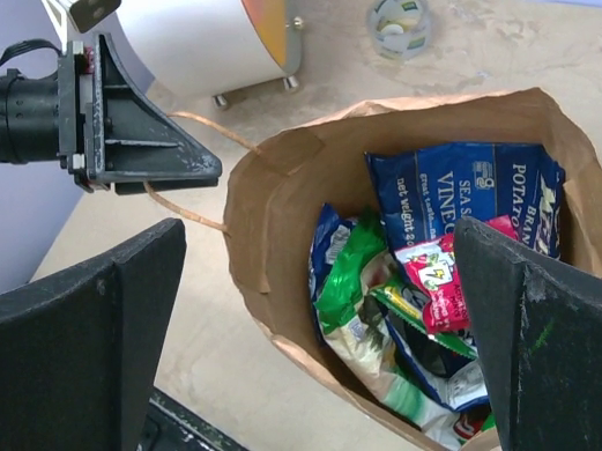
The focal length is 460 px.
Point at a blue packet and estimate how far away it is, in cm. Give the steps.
Pixel: (470, 191)
Edge pixels: (375, 194), (561, 201)
Apparent size = √((561 − 375)² + (201 − 194)²) = 186 px
Real size ≈ 14.8 cm
Depth = focal length × real size ÷ apparent size = 460 × 14.8 ÷ 186 = 36.6 cm
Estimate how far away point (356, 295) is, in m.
0.388
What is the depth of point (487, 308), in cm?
12.2
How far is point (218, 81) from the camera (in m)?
0.645
